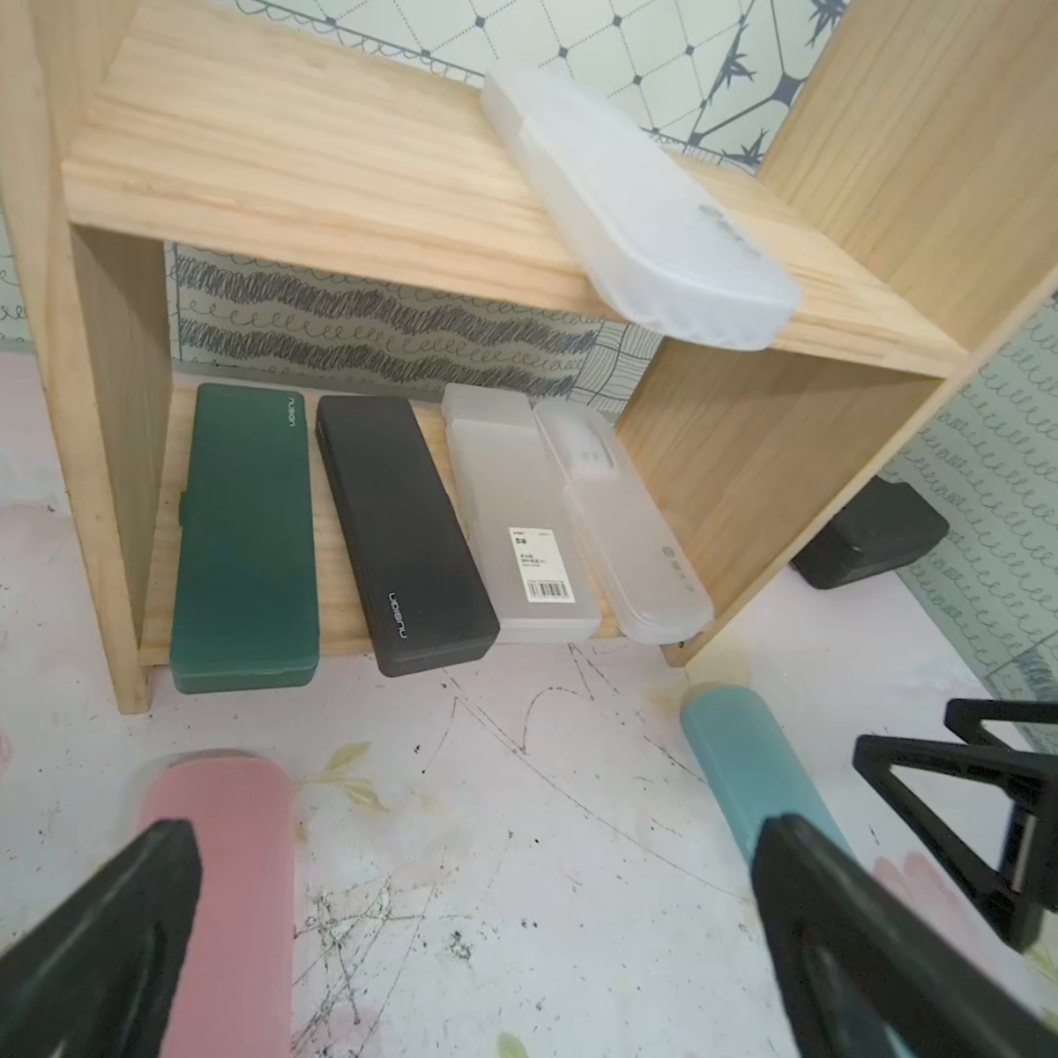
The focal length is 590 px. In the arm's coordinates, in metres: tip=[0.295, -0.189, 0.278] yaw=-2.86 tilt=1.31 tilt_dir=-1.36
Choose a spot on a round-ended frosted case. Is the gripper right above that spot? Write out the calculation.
Round-ended frosted case: at (632, 541)
Spot straight below the gripper: below the image
Offset right in the image ≈ 0.164 m
Offset up in the image ≈ 0.270 m
Image right, in the arm's axes = (cos(yaw), sin(yaw)) = (cos(-2.86), sin(-2.86)) = (-0.961, -0.278)
Image up, in the arm's axes = (-sin(yaw), cos(yaw)) = (0.278, -0.961)
Move = offset right · image right + offset up · image up = 0.164 · (-0.961, -0.278) + 0.270 · (0.278, -0.961) = (-0.083, -0.305) m
Target = tip + move = (0.295, -0.189) + (-0.083, -0.305) = (0.212, -0.494) m
Distance to move = √((-0.083)² + (-0.305)²) = 0.316 m
Lined up (within 0.02 m)? 0.316 ≥ 0.02, so no
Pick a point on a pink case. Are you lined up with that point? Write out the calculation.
Pink case: at (228, 879)
Spot straight below the gripper: below the image
Offset right in the image ≈ -0.057 m
Offset up in the image ≈ 0.066 m
Image right, in the arm's axes = (cos(yaw), sin(yaw)) = (cos(-2.86), sin(-2.86)) = (-0.961, -0.278)
Image up, in the arm's axes = (-sin(yaw), cos(yaw)) = (0.278, -0.961)
Move = offset right · image right + offset up · image up = -0.057 · (-0.961, -0.278) + 0.066 · (0.278, -0.961) = (0.073, -0.048) m
Target = tip + move = (0.295, -0.189) + (0.073, -0.048) = (0.368, -0.237) m
Distance to move = √(0.073² + (-0.048)²) = 0.087 m
Lined up (within 0.02 m)? 0.087 ≥ 0.02, so no
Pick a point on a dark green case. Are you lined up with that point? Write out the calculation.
Dark green case: at (242, 541)
Spot straight below the gripper: below the image
Offset right in the image ≈ -0.088 m
Offset up in the image ≈ 0.194 m
Image right, in the arm's axes = (cos(yaw), sin(yaw)) = (cos(-2.86), sin(-2.86)) = (-0.961, -0.278)
Image up, in the arm's axes = (-sin(yaw), cos(yaw)) = (0.278, -0.961)
Move = offset right · image right + offset up · image up = -0.088 · (-0.961, -0.278) + 0.194 · (0.278, -0.961) = (0.139, -0.162) m
Target = tip + move = (0.295, -0.189) + (0.139, -0.162) = (0.434, -0.351) m
Distance to move = √(0.139² + (-0.162)²) = 0.213 m
Lined up (within 0.02 m)? 0.213 ≥ 0.02, so no
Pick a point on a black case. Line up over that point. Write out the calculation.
Black case: at (401, 531)
Spot straight below the gripper: below the image
Offset right in the image ≈ -0.004 m
Offset up in the image ≈ 0.225 m
Image right, in the arm's axes = (cos(yaw), sin(yaw)) = (cos(-2.86), sin(-2.86)) = (-0.961, -0.278)
Image up, in the arm's axes = (-sin(yaw), cos(yaw)) = (0.278, -0.961)
Move = offset right · image right + offset up · image up = -0.004 · (-0.961, -0.278) + 0.225 · (0.278, -0.961) = (0.066, -0.215) m
Target = tip + move = (0.295, -0.189) + (0.066, -0.215) = (0.361, -0.404) m
Distance to move = √(0.066² + (-0.215)²) = 0.225 m
Lined up to begin with (within 0.02 m)? 0.225 ≥ 0.02, so no
